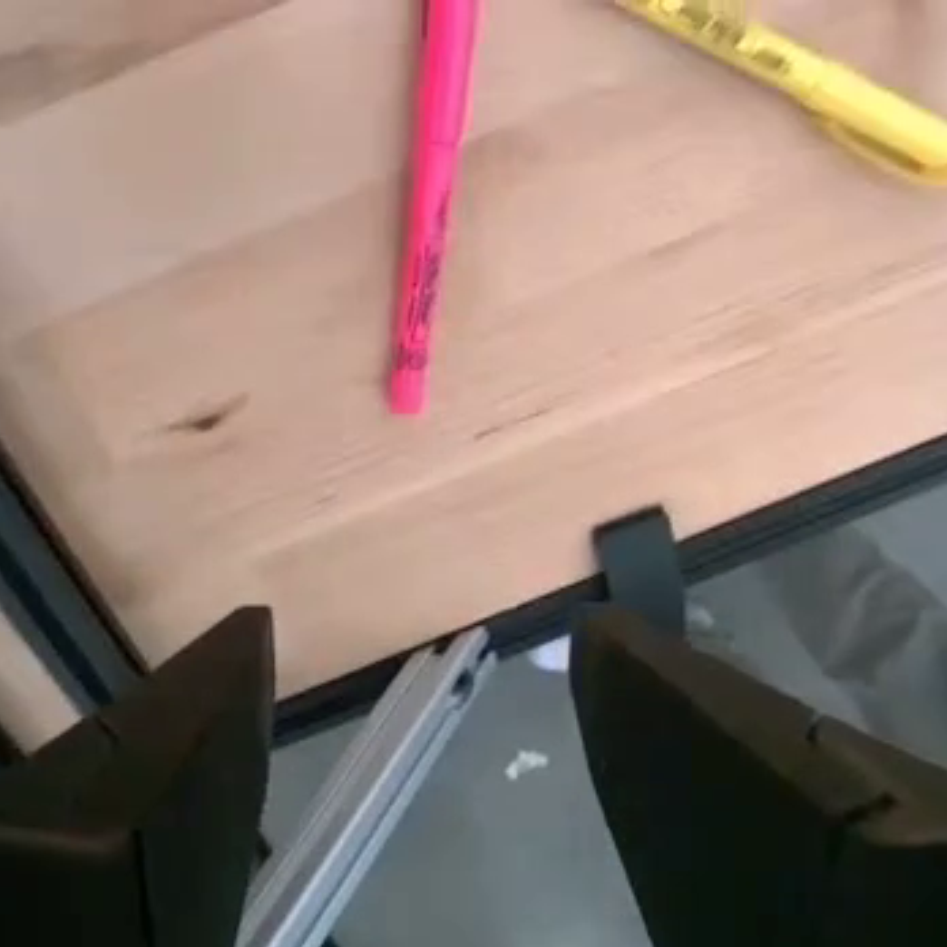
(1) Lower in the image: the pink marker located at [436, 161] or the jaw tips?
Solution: the jaw tips
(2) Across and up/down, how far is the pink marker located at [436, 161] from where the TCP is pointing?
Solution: 1.1 centimetres to the right / 5.9 centimetres up
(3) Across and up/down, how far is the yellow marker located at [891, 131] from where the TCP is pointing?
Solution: 13.4 centimetres to the right / 6.8 centimetres up
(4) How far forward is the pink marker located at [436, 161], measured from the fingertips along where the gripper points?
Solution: 14.0 centimetres
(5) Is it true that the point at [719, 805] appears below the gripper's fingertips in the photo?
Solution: yes
